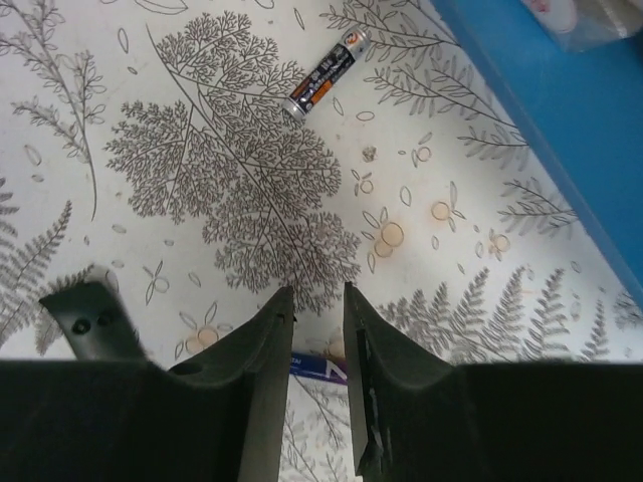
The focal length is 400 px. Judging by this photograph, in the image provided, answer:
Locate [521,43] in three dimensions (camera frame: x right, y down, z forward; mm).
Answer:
(78, -79, 152)

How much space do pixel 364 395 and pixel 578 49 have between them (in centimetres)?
15.5

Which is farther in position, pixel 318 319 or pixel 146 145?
pixel 318 319

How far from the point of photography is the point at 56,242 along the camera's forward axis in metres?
0.166

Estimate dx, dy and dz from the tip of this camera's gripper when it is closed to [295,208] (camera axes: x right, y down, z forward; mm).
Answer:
(-10, -35, 22)

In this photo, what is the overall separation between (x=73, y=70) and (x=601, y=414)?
18.9cm

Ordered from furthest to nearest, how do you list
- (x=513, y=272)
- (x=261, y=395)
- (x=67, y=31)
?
(x=513, y=272) → (x=67, y=31) → (x=261, y=395)

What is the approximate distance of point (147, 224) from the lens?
16.8cm

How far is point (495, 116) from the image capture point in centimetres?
16.9

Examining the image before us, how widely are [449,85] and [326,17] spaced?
0.190 feet

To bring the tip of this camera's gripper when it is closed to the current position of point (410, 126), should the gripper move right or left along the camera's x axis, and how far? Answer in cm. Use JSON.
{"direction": "right", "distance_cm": 3.9}

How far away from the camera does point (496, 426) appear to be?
3.1cm

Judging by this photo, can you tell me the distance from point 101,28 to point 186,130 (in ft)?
0.158

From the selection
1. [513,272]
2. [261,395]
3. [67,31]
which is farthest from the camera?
[513,272]

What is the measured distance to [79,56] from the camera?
15.2 centimetres

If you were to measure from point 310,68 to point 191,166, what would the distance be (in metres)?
0.063

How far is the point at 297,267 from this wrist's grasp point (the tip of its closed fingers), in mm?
30

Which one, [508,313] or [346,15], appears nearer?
[346,15]

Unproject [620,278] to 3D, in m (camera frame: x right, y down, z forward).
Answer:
(0.143, 0.016, 0.187)

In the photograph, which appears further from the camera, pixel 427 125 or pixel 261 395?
pixel 427 125

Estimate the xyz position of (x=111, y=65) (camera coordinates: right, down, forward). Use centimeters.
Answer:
(-8.3, -7.1, 15.4)

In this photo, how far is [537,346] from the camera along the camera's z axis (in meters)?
0.194

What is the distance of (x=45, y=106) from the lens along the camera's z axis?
155 millimetres

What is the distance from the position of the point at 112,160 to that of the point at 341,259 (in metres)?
0.105

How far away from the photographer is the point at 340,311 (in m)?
0.183

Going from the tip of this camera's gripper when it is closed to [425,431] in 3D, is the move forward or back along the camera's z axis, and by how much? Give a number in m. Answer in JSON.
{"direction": "back", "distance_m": 0.102}

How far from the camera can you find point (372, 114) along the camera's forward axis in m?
0.165
